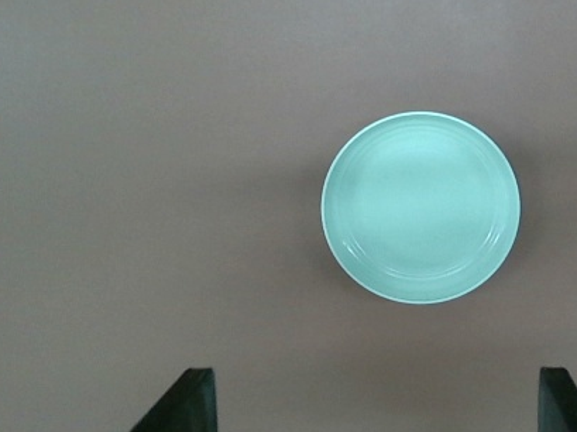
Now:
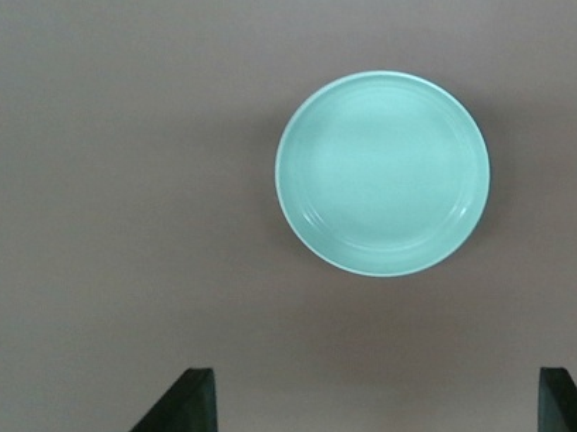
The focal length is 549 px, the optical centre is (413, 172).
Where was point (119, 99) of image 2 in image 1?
[179, 148]
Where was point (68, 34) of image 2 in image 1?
[135, 92]
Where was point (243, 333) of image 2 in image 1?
[293, 363]
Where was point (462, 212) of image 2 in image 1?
[495, 240]
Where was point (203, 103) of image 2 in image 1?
[254, 148]
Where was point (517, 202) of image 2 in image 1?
[547, 229]
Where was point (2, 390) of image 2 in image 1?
[73, 422]
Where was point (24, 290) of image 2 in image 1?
[94, 326]
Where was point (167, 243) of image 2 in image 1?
[222, 279]
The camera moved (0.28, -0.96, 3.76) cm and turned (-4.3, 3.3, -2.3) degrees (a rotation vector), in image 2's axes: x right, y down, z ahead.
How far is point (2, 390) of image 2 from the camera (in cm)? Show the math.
Same point in image 1: (73, 422)
Lens distortion: small
With the camera's turn undone = (73, 422) rotated by (4.3, -3.3, 2.3) degrees = (30, 368)
Disparity in x = 30 - 2 = 28 px
Pixels from centre = 30 - 413 = -383 px
Depth = (focal length * move right - pixels from centre * move ahead) / disparity = (549 * 0.28 - (-383) * 3.76) / 28 = (153.72 - (-1440.08)) / 28 = 1593.8 / 28 = 56.9 cm
